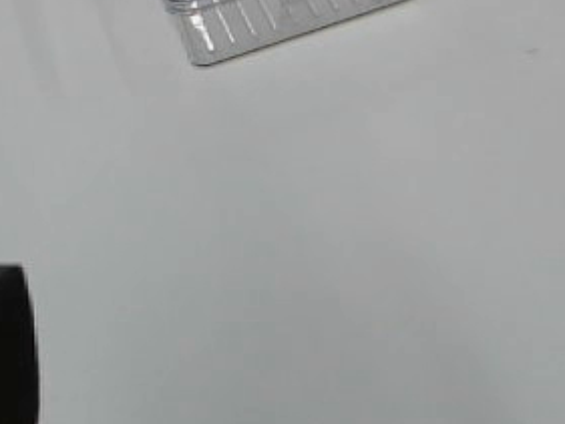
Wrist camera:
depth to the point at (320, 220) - 42.0 centimeters
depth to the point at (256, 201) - 42.7 centimeters
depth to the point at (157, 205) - 43.0 centimeters
